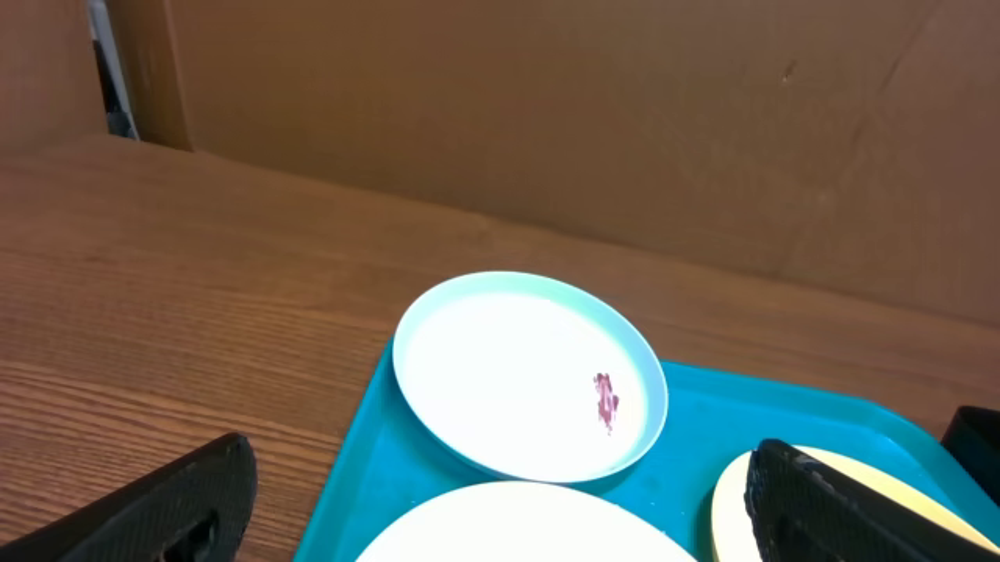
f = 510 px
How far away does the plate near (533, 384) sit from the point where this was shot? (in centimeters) 35.4 centimeters
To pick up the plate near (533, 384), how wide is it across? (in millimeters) 180 millimeters
